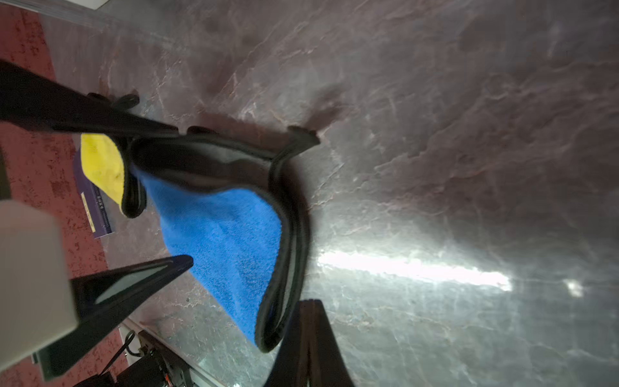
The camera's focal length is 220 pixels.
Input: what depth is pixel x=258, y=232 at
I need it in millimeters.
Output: 176 mm
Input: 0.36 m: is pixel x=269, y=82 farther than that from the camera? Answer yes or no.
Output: no
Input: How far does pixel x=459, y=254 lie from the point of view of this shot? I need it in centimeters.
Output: 11.8 cm
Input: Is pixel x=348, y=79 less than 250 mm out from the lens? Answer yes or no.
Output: yes
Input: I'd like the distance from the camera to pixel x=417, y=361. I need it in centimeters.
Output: 14.1 cm
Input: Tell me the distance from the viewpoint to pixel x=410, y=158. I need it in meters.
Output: 0.122 m
